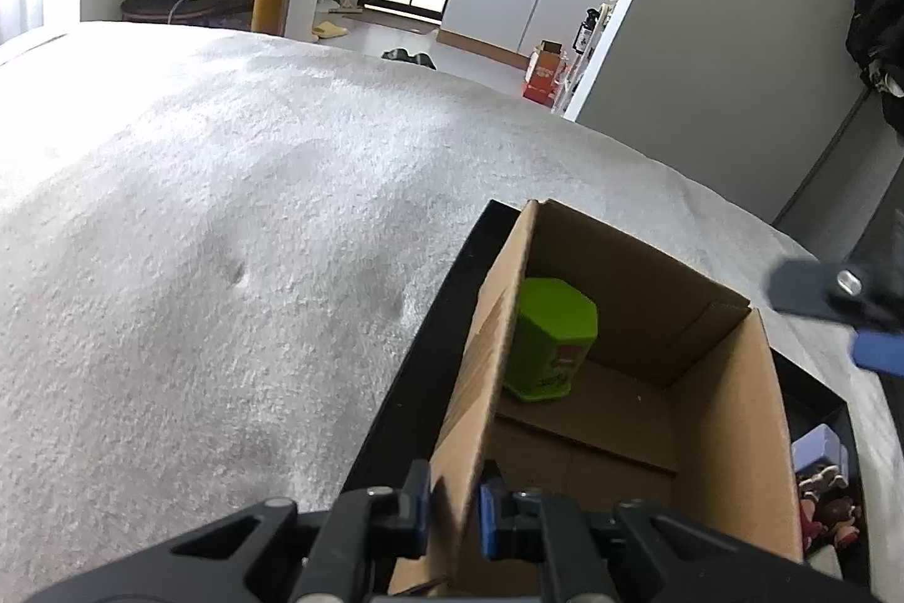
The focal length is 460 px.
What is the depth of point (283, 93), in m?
0.462
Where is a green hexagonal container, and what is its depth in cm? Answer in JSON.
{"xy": [552, 344], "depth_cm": 23.1}
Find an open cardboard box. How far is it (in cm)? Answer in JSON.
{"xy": [736, 438], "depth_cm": 20.8}
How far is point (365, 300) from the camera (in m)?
0.286
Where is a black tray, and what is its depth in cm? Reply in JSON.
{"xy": [412, 356], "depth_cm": 23.8}
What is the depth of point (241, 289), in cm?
26.7
